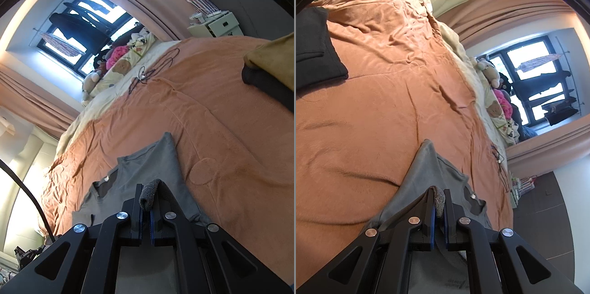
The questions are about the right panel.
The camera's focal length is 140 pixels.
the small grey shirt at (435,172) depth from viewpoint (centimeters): 31.8
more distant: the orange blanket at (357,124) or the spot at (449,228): orange blanket at (357,124)
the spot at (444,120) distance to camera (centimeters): 48.6
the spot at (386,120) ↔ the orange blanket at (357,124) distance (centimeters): 6.9
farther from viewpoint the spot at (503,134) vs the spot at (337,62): spot at (503,134)
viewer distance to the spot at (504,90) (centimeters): 170.5
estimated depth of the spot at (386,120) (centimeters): 25.8
